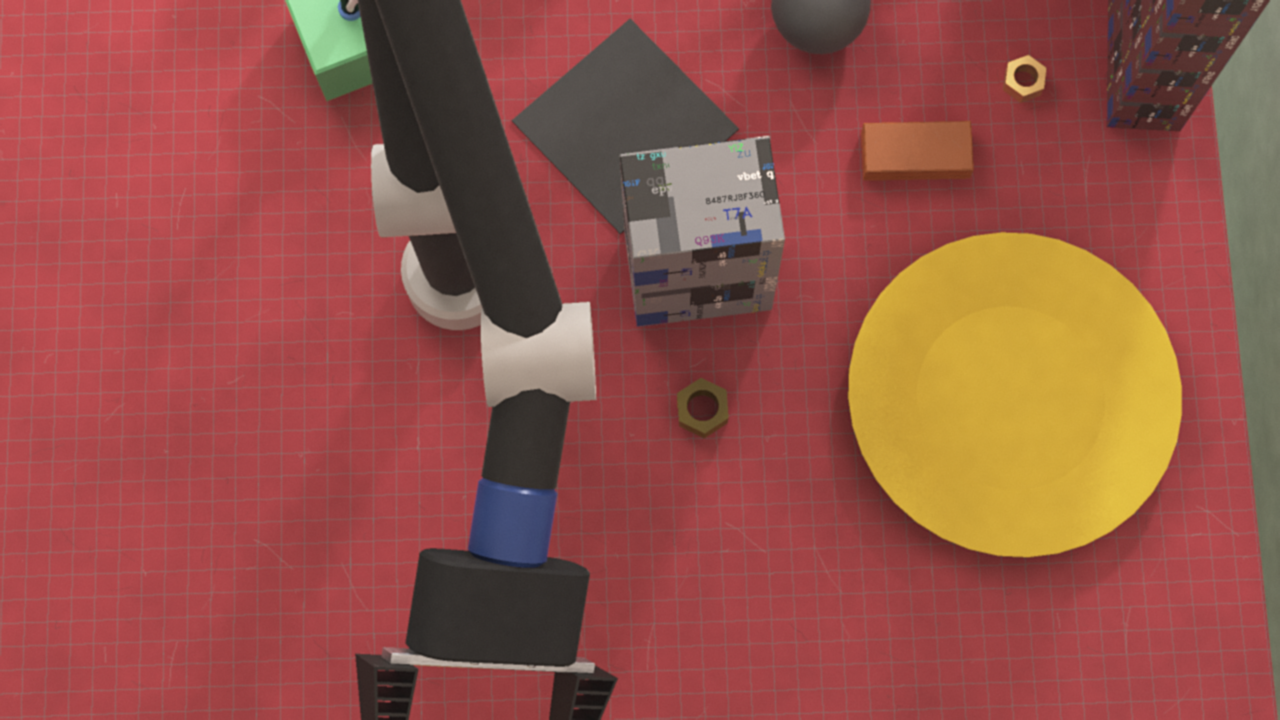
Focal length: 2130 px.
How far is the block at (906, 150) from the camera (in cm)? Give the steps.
Actual size: about 7.3 cm
Edges: (862, 151), (972, 149)
Apparent size = sqrt((972 - 862)^2 + (151 - 149)^2) = 110 px
Depth = focal length * actual size / apparent size = 2130 * 7.3 / 110 = 141.4 cm
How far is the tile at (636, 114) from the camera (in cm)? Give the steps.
Actual size: about 10.8 cm
Edges: (566, 176), (684, 73)
Apparent size = sqrt((684 - 566)^2 + (176 - 73)^2) = 157 px
Depth = focal length * actual size / apparent size = 2130 * 10.8 / 157 = 146.5 cm
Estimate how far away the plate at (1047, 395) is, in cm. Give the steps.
Actual size: about 21.4 cm
Edges: (849, 395), (1180, 395)
Apparent size = 1180 - 849 = 331 px
Depth = focal length * actual size / apparent size = 2130 * 21.4 / 331 = 137.7 cm
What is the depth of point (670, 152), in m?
1.271
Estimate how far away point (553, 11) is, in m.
1.466
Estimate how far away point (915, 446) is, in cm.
138.3
